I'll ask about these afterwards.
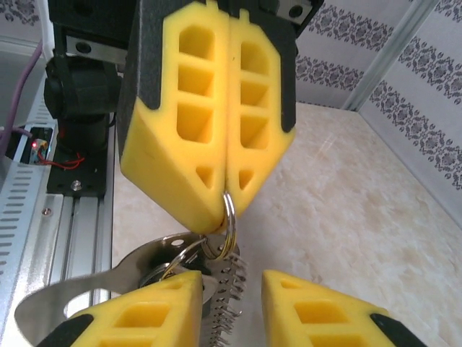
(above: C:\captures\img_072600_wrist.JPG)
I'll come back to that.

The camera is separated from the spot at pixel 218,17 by 8 centimeters.
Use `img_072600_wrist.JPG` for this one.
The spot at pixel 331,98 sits 91 centimeters from the camera.
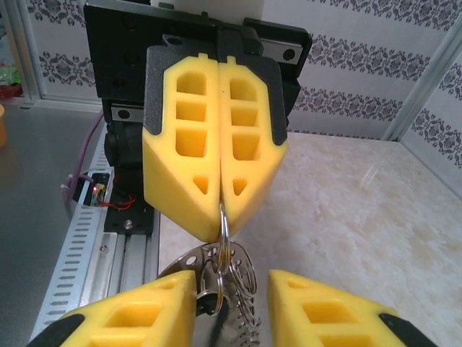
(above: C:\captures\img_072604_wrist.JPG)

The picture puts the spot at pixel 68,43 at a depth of 61 centimeters.
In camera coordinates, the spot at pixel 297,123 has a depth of 85 centimeters.
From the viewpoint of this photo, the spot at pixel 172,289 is 8 centimeters away.
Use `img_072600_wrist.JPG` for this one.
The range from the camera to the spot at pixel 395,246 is 51 centimeters.
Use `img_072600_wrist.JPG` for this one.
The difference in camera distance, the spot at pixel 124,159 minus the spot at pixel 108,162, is -35 centimeters.
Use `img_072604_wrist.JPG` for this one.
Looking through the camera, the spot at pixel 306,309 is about 7 centimeters away.
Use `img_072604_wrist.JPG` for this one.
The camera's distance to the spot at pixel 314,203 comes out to 56 centimeters.
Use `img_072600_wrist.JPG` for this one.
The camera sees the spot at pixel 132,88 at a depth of 8 centimeters.
